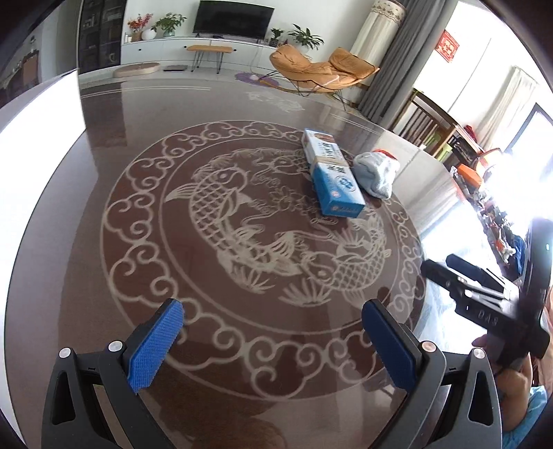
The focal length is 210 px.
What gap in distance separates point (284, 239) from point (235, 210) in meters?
0.05

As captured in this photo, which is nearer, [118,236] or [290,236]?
[118,236]

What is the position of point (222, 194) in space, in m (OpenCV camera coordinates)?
(-0.045, -0.041, 0.190)

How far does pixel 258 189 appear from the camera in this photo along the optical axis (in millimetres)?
206

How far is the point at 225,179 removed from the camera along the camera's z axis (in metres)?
0.20

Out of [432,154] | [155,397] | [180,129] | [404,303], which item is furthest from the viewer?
[432,154]

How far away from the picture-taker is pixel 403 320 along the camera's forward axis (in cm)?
17.0

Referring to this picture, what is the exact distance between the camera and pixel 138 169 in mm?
179

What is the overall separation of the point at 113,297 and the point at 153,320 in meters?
0.06

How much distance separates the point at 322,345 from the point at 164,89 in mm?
458

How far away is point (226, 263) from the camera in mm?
156

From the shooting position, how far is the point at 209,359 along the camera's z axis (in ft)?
0.38

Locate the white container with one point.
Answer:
[38,145]

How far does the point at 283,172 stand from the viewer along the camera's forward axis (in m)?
0.23

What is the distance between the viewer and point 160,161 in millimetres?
192

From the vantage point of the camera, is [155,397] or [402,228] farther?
[402,228]

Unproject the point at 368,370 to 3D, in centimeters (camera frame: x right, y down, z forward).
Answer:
(8.0, 10.7, 13.7)

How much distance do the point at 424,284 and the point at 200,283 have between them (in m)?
0.25
